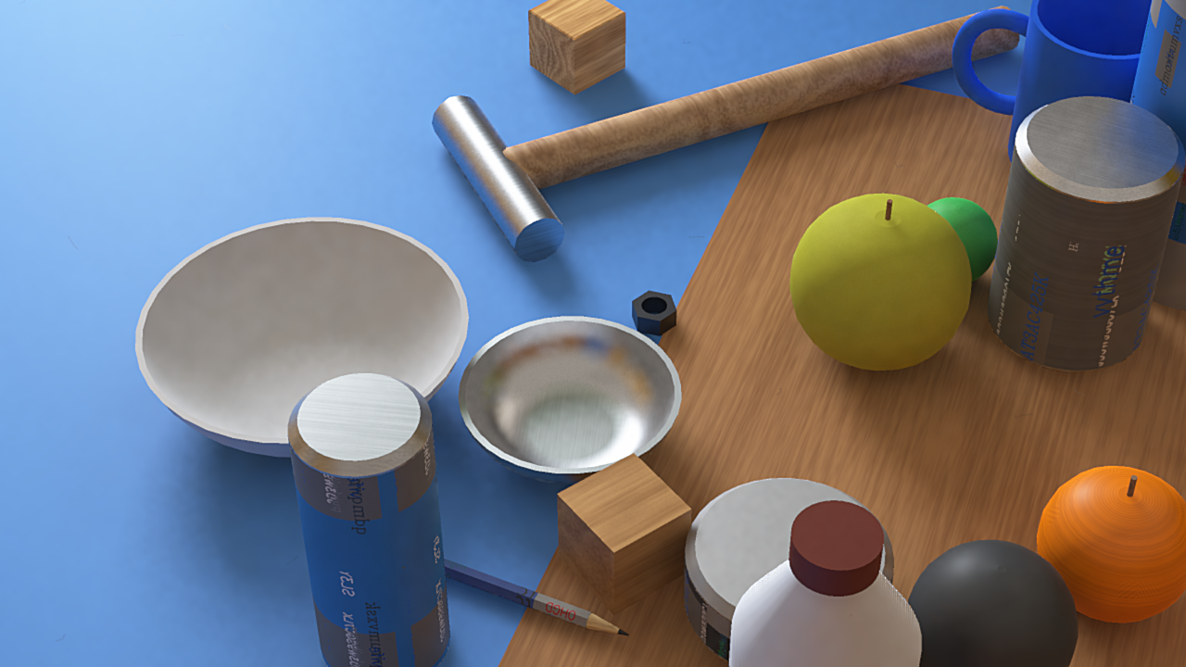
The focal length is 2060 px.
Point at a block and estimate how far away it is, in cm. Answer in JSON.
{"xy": [623, 533], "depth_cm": 83.8}
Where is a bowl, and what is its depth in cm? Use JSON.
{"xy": [296, 323], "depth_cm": 98.2}
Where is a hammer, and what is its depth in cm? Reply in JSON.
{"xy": [675, 125], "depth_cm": 106.7}
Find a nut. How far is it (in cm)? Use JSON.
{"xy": [656, 306], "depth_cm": 99.0}
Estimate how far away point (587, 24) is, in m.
1.105
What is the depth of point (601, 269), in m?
1.017
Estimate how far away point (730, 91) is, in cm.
108.1
